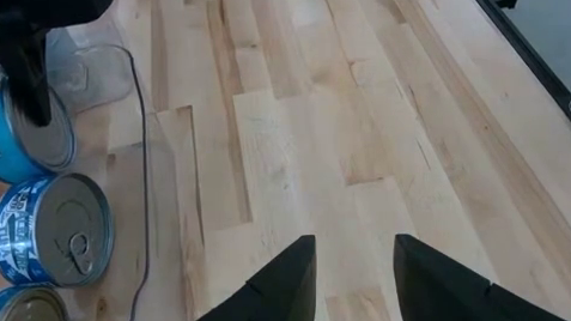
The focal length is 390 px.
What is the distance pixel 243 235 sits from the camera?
1.089 feet

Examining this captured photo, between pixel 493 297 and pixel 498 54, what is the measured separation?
42.9 centimetres

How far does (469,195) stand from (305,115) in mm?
176

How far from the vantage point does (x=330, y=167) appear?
360 mm

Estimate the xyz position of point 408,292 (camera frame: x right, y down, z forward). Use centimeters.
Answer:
(2.9, 3.2, 8.9)

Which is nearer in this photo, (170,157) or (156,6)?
(170,157)

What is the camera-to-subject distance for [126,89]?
454 mm

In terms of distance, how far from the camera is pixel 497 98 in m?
0.380

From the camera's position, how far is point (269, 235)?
0.328m

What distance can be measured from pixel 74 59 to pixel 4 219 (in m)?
0.290

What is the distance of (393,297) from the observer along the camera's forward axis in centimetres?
28.4

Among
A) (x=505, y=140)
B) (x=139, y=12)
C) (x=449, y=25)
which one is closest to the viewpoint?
(x=505, y=140)

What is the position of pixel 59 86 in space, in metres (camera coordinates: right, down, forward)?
(-0.255, -0.083, 0.467)

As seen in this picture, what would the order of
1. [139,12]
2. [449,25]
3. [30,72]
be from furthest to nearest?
[139,12]
[449,25]
[30,72]

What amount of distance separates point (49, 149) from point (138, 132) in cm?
10.7

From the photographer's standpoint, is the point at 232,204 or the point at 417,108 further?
the point at 417,108

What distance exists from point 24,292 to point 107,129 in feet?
0.686

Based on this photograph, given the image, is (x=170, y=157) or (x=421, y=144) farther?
(x=170, y=157)

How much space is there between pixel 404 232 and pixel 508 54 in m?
0.255

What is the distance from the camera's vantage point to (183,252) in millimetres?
331

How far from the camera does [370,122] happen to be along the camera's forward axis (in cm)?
38.4

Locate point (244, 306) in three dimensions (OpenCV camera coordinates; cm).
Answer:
(-0.7, 2.5, 6.5)

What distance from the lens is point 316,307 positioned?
0.945ft
